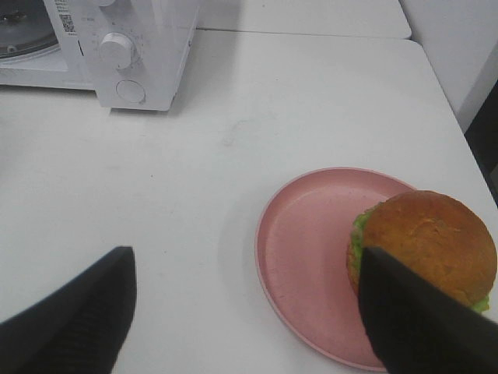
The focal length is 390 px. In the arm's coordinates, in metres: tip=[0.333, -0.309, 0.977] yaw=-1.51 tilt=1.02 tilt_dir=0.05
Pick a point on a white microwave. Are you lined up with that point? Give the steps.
White microwave: pixel (141, 47)
Spot straight below the gripper: below the picture
Gap right in the picture ~ -0.114 m
Gap up in the picture ~ 0.343 m
Picture right, in the arm's axes = (cos(yaw), sin(yaw)) = (cos(-1.51), sin(-1.51)) = (0.061, -0.998)
Picture up, in the arm's axes = (-sin(yaw), cos(yaw)) = (0.998, 0.061)
Move = gap right * picture right + gap up * picture up = -0.114 * (0.061, -0.998) + 0.343 * (0.998, 0.061) = (0.335, 0.135) m
Goal = tip + move = (0.333, -0.309) + (0.335, 0.135) = (0.668, -0.174) m
Length of the move = sqrt(0.335**2 + 0.135**2) = 0.361 m
Lined up (within 0.02 m)? 0.361 >= 0.02, so no
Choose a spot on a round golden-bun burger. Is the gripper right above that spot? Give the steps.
Round golden-bun burger: pixel (427, 248)
Spot straight below the gripper: below the picture
Gap right in the picture ~ 0.131 m
Gap up in the picture ~ 0.074 m
Picture right, in the arm's axes = (cos(yaw), sin(yaw)) = (cos(-1.51), sin(-1.51)) = (0.061, -0.998)
Picture up, in the arm's axes = (-sin(yaw), cos(yaw)) = (0.998, 0.061)
Move = gap right * picture right + gap up * picture up = 0.131 * (0.061, -0.998) + 0.074 * (0.998, 0.061) = (0.082, -0.126) m
Goal = tip + move = (0.333, -0.309) + (0.082, -0.126) = (0.415, -0.435) m
Length of the move = sqrt(0.082**2 + (-0.126)**2) = 0.150 m
Lined up (within 0.02 m)? 0.150 >= 0.02, so no
